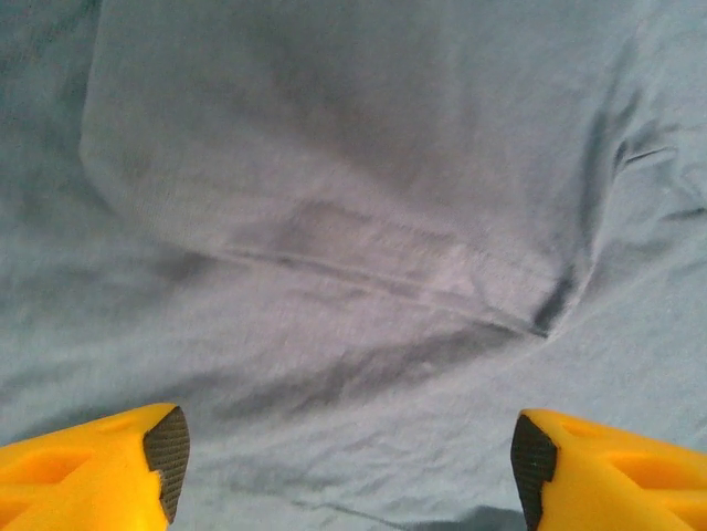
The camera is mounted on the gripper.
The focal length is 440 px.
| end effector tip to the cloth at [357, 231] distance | 75 mm |
